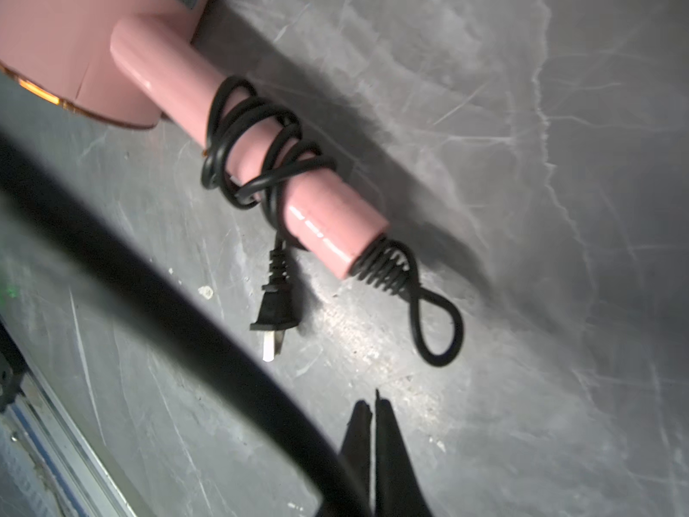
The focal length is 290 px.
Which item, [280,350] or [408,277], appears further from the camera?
[280,350]

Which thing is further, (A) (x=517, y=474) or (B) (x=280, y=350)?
(B) (x=280, y=350)

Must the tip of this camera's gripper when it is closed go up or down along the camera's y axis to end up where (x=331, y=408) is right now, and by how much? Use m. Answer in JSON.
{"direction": "down", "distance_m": 0.037}

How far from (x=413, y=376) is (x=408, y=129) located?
0.403 feet

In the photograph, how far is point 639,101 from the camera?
0.108m

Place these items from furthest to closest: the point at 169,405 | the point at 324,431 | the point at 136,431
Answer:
1. the point at 136,431
2. the point at 169,405
3. the point at 324,431

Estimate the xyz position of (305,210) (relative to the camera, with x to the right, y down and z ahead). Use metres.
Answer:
(-0.016, -0.020, 0.127)

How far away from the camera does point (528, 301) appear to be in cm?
13.1

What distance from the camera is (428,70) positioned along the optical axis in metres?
0.141

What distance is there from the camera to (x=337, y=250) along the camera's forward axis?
0.413ft

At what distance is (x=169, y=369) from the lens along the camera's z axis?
0.238 m

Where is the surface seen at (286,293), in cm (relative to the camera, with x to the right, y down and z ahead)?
(-3.4, 1.9, 17.6)

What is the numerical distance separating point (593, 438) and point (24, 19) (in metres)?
0.321

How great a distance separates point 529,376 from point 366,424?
0.321 feet

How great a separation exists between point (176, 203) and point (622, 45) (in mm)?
264

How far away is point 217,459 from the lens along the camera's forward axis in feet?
0.738

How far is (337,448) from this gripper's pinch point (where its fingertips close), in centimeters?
10.5

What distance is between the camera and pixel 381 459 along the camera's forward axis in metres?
0.070

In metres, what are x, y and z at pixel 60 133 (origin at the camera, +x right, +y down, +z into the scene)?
(-0.248, -0.103, 0.270)

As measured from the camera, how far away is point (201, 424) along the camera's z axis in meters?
0.229

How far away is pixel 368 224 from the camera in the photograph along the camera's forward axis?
0.124 metres

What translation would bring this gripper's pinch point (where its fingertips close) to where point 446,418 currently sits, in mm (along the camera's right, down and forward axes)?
(47, 31, 56)

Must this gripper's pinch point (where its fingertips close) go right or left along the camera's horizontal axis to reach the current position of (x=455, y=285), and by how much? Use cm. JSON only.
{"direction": "right", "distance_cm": 4.9}

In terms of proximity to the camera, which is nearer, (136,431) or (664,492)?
(664,492)

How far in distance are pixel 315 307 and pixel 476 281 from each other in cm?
9.3

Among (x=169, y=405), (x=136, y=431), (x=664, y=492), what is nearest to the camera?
(x=664, y=492)

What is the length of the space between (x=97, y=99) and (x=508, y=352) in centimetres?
24.8
